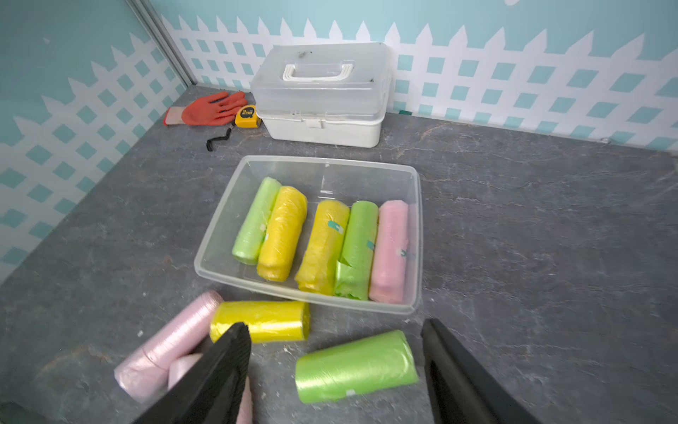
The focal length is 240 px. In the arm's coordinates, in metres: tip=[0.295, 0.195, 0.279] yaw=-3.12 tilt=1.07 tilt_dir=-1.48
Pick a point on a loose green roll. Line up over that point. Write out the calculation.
Loose green roll: pixel (356, 367)
Where the gripper would land: (358, 367)
Offset right in the image ≈ -0.002 m
Offset up in the image ≈ 0.000 m
Image right, in the arm's axes = (cos(yaw), sin(yaw)) = (cos(-3.12), sin(-3.12)) = (-1.000, -0.022)
Image up, in the arm's axes = (-sin(yaw), cos(yaw)) = (0.022, -1.000)
Move = offset right × image right + offset up × image up = -0.002 × (-1.000, -0.022) + 0.000 × (0.022, -1.000) = (0.002, 0.000) m
New position = tip + move = (0.295, 0.195) + (0.002, 0.000) = (0.297, 0.195) m
Length of the move = √(0.002² + 0.000²) = 0.002 m
Lined up to begin with (within 0.02 m)? 0.002 < 0.02, so yes
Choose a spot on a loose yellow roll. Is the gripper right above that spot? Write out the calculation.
Loose yellow roll: pixel (262, 322)
Where the gripper would land: (358, 367)
Offset right in the image ≈ -0.124 m
Offset up in the image ≈ 0.047 m
Image right, in the arm's axes = (cos(yaw), sin(yaw)) = (cos(-3.12), sin(-3.12)) = (-1.000, -0.022)
Image up, in the arm's axes = (-sin(yaw), cos(yaw)) = (0.022, -1.000)
Move = offset right × image right + offset up × image up = -0.124 × (-1.000, -0.022) + 0.047 × (0.022, -1.000) = (0.125, -0.044) m
New position = tip + move = (0.295, 0.195) + (0.125, -0.044) = (0.420, 0.151) m
Length of the move = √(0.125² + (-0.044)²) = 0.133 m
Lined up (within 0.02 m)? 0.133 ≥ 0.02, so no
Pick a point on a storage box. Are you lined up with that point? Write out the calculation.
Storage box: pixel (324, 162)
Where the gripper would land: (358, 367)
Offset right in the image ≈ -0.041 m
Offset up in the image ≈ 0.265 m
Image right, in the arm's axes = (cos(yaw), sin(yaw)) = (cos(-3.12), sin(-3.12)) = (-1.000, -0.022)
Image up, in the arm's axes = (-sin(yaw), cos(yaw)) = (0.022, -1.000)
Move = offset right × image right + offset up × image up = -0.041 × (-1.000, -0.022) + 0.265 × (0.022, -1.000) = (0.047, -0.264) m
New position = tip + move = (0.295, 0.195) + (0.047, -0.264) = (0.342, -0.069) m
Length of the move = √(0.047² + (-0.264)²) = 0.268 m
Lined up (within 0.02 m)? 0.268 ≥ 0.02, so no
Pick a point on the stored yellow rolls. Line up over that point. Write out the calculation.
Stored yellow rolls: pixel (283, 235)
Where the gripper would land: (358, 367)
Offset right in the image ≈ -0.111 m
Offset up in the image ≈ 0.164 m
Image right, in the arm's axes = (cos(yaw), sin(yaw)) = (cos(-3.12), sin(-3.12)) = (-1.000, -0.022)
Image up, in the arm's axes = (-sin(yaw), cos(yaw)) = (0.022, -1.000)
Move = offset right × image right + offset up × image up = -0.111 × (-1.000, -0.022) + 0.164 × (0.022, -1.000) = (0.115, -0.162) m
New position = tip + move = (0.295, 0.195) + (0.115, -0.162) = (0.410, 0.033) m
Length of the move = √(0.115² + (-0.162)²) = 0.199 m
Lined up to begin with (within 0.02 m)? 0.199 ≥ 0.02, so no
